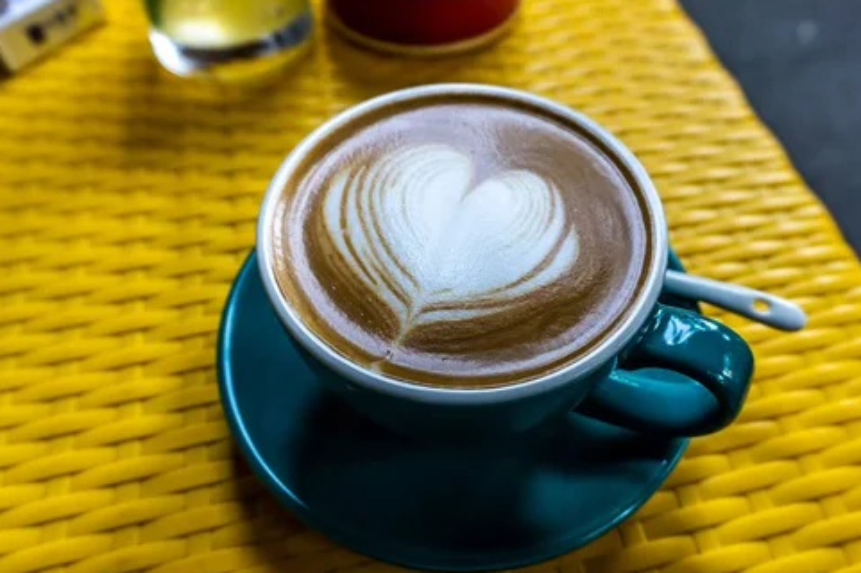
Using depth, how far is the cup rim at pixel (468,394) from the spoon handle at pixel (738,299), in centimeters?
It comes to 8.5 centimeters.

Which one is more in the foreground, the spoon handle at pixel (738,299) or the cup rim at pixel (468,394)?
The cup rim sits closer.

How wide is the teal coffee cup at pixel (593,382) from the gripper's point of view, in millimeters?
I'd put it at 81 millimeters.

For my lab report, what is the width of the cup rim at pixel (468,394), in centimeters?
9.6 centimeters, roughly.

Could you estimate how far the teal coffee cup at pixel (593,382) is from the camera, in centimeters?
Approximately 27.9 centimeters.

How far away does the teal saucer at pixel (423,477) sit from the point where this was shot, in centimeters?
About 29.7 centimeters.

